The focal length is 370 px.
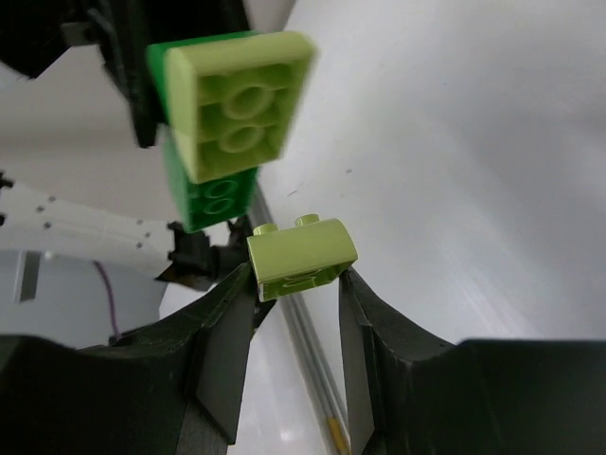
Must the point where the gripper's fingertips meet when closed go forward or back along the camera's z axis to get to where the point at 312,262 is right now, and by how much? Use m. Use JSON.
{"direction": "back", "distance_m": 0.030}

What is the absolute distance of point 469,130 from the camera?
0.307 metres

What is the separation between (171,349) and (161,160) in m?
0.752

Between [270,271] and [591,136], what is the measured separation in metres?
0.233

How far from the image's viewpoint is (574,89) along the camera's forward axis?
0.802ft

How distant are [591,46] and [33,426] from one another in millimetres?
322

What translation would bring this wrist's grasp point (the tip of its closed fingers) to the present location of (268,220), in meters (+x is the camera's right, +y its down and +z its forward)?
(-0.062, -0.026, 0.438)

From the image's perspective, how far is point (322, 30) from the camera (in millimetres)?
524

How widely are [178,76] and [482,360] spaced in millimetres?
89

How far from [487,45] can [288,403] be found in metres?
0.448

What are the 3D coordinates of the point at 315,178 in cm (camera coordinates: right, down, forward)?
(0.6, -6.1, 49.1)

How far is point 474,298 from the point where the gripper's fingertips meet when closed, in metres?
0.192

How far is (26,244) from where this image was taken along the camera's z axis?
0.417m

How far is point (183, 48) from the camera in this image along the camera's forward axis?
84mm

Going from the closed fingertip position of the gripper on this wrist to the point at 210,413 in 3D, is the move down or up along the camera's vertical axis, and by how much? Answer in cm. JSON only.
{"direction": "down", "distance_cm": 2.2}

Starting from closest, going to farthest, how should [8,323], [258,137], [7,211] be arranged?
[258,137] → [7,211] → [8,323]

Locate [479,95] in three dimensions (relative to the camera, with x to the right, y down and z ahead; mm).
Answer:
(138, -106, 303)

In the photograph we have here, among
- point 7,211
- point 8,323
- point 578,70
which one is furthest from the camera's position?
point 8,323

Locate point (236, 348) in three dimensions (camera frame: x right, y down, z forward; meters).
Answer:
(-0.022, 0.035, 0.106)

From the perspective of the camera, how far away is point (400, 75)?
0.382 meters

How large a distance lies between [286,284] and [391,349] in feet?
0.222

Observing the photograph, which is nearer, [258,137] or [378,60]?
[258,137]

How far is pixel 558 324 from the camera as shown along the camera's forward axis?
23.5 cm

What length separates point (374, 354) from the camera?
0.065 metres

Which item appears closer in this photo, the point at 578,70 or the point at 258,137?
the point at 258,137

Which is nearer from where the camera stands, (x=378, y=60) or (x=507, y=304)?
(x=507, y=304)

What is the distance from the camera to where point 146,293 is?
8.022 feet
